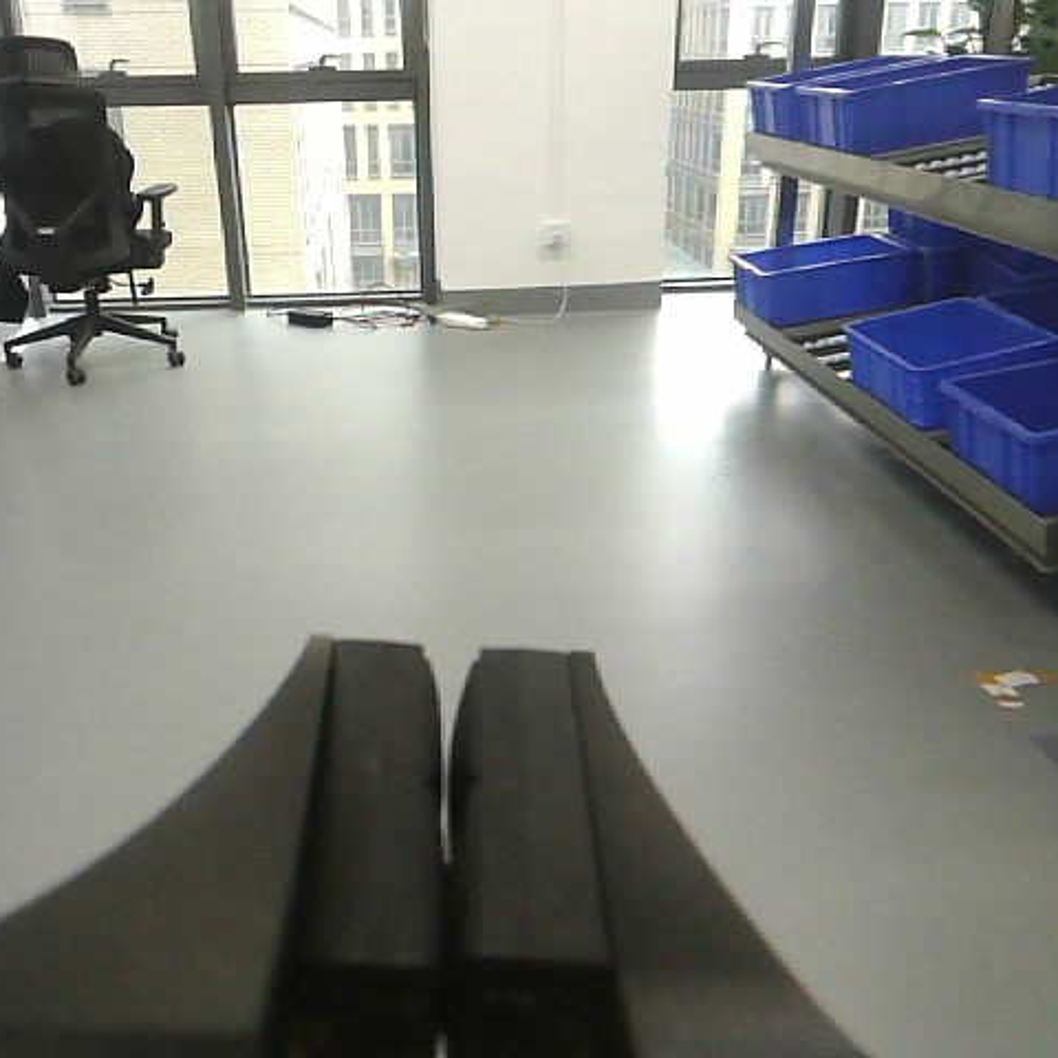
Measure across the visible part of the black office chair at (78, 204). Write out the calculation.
True size ≈ 57.6 cm
Opposite edges: (5, 216), (173, 190)
Apparent size = sqrt((173 - 5)^2 + (216 - 190)^2) = 170 px
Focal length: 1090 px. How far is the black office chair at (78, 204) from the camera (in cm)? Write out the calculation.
Distance from the camera = focal length * true size / apparent size = 1090 * 57.6 / 170 = 369.3 cm
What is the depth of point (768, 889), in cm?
141.2
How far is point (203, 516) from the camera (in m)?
2.583
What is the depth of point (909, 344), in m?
2.626
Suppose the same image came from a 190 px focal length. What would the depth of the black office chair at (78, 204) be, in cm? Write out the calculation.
Distance from the camera = focal length * true size / apparent size = 190 * 57.6 / 170 = 64.4 cm
